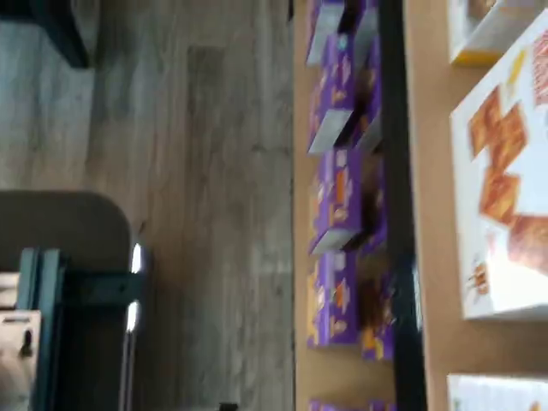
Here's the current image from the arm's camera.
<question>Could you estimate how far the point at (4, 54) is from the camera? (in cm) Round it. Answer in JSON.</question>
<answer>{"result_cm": 111}</answer>
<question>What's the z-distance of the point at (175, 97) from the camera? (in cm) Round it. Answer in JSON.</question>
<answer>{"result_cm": 112}</answer>
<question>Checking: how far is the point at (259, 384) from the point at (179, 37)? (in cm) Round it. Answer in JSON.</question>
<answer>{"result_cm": 77}</answer>
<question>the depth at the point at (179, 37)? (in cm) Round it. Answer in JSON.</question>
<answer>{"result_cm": 116}</answer>
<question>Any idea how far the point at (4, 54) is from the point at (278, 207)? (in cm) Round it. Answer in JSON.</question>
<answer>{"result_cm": 67}</answer>
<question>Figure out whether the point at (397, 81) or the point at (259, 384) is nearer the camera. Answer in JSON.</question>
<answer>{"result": "point at (397, 81)"}</answer>
